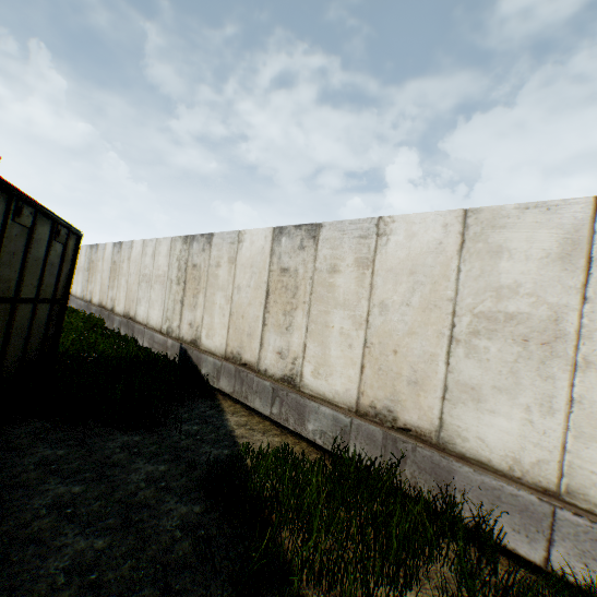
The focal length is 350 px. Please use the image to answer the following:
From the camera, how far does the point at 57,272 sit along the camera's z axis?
7.21m

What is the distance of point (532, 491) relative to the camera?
11.9 ft

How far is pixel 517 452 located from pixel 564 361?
1062 mm

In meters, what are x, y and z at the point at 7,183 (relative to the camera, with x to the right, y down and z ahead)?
(-3.99, -1.56, 4.62)

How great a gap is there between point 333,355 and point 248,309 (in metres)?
2.49

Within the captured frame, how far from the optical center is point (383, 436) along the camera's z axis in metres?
4.83

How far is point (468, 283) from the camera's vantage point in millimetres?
4234

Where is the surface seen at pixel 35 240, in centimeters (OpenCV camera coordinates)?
(-461, -101, 594)

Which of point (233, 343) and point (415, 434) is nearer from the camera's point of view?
point (415, 434)

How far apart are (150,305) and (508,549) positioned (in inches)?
419

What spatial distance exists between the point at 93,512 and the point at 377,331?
13.2 ft

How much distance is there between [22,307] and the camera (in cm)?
594

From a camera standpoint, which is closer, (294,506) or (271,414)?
(294,506)

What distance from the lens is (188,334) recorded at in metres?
9.24

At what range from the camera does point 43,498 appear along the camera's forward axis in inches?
145

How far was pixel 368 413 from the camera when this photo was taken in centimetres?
508

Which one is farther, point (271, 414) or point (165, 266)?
point (165, 266)

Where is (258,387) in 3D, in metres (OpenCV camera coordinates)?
(-0.81, 1.77, 6.87)

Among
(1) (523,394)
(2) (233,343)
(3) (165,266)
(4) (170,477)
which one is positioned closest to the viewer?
(1) (523,394)

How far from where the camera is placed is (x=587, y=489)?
334cm

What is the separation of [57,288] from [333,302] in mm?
5943

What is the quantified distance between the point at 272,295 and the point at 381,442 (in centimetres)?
330

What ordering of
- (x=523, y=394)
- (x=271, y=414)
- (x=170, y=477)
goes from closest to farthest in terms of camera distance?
(x=523, y=394), (x=170, y=477), (x=271, y=414)
